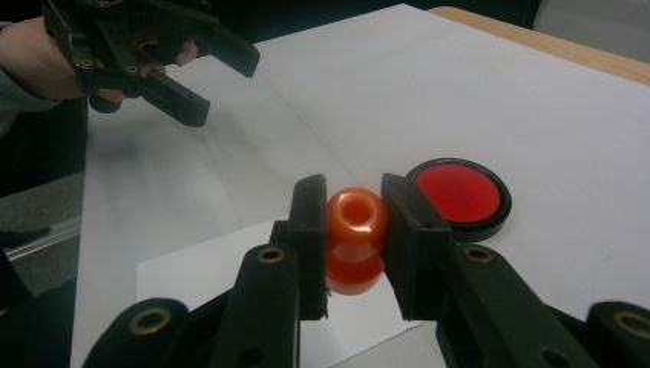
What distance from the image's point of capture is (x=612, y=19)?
4.272 ft

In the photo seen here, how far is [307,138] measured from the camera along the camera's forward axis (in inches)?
11.95

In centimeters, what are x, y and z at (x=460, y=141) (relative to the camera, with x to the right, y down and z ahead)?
(11.4, -3.5, 27.9)

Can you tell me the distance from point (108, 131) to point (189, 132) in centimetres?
9.3

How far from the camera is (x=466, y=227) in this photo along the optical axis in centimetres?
19.9

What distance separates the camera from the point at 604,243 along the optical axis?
197mm

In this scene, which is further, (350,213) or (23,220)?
(23,220)

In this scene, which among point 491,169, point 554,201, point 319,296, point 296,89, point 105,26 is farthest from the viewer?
point 296,89

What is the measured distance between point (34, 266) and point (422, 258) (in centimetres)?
135.7

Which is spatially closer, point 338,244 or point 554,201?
point 338,244

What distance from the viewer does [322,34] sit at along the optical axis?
1.594 ft

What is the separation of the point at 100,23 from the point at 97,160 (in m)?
0.15

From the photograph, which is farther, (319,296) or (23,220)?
(23,220)

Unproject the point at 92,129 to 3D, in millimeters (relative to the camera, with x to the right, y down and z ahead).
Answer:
(-243, -57, 348)

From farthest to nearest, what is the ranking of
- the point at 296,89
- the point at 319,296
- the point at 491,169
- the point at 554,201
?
1. the point at 296,89
2. the point at 491,169
3. the point at 554,201
4. the point at 319,296

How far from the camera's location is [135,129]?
0.34 metres

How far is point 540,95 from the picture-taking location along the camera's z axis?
12.56 inches

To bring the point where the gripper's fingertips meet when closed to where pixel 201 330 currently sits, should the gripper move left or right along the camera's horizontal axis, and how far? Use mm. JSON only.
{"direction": "left", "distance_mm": 32}

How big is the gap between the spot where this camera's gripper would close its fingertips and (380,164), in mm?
161

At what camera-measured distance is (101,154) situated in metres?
0.31

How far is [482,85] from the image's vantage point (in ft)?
1.13

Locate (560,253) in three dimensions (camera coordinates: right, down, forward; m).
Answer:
(0.139, 0.041, 0.195)

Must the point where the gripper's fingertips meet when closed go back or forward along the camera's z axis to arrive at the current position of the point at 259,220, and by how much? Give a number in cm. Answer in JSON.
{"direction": "forward", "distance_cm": 12.4}

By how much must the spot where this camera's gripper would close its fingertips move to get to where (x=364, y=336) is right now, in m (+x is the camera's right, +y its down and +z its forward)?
(0.012, 0.072, 0.059)

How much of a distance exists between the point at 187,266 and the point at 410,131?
0.686 feet

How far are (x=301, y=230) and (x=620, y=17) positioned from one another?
179.1 centimetres

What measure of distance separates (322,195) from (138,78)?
16.3cm
